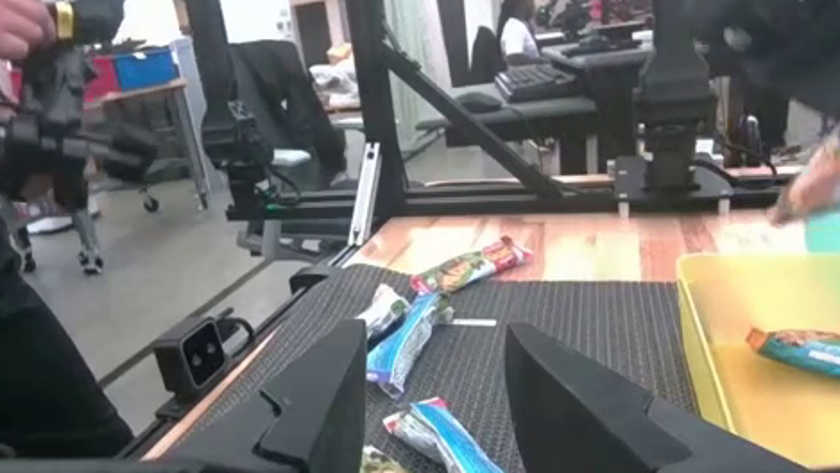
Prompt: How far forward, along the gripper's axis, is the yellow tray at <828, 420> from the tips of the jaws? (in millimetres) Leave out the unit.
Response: 181

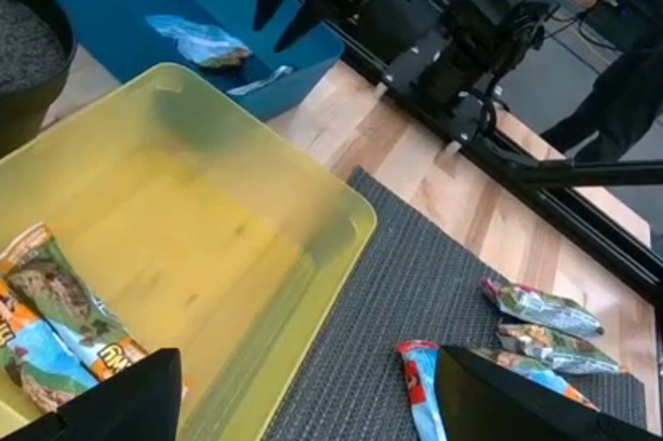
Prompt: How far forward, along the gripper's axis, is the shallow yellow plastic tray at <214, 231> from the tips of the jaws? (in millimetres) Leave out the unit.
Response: 278

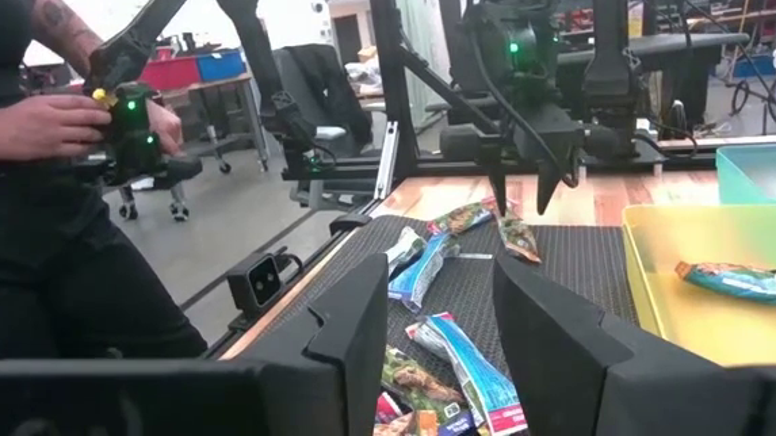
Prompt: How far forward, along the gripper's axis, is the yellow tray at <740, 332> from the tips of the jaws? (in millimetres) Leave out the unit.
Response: 180

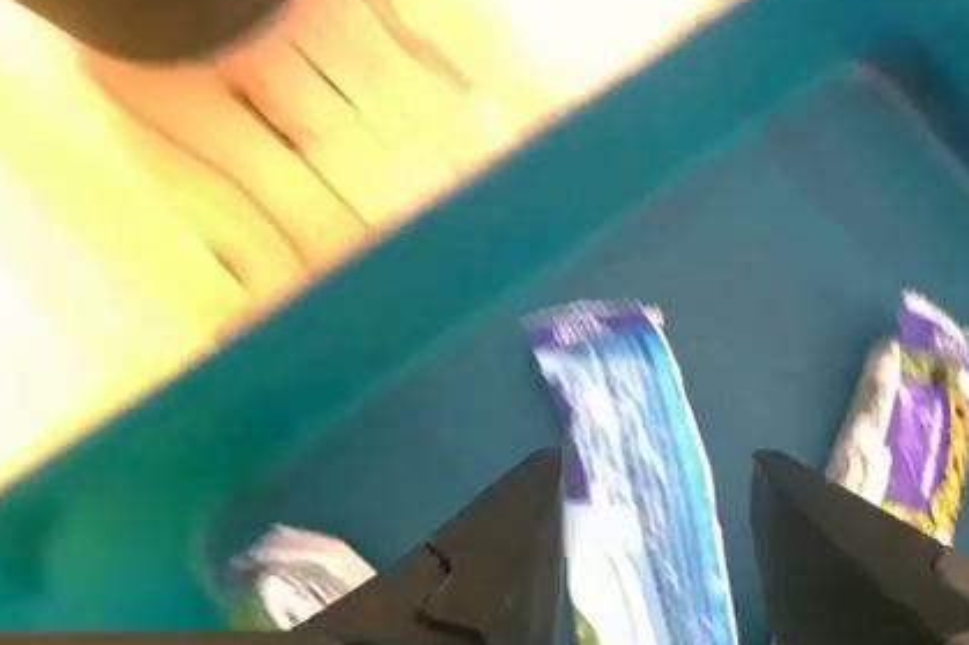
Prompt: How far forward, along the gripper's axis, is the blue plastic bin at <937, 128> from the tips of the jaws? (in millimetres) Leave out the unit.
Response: 131

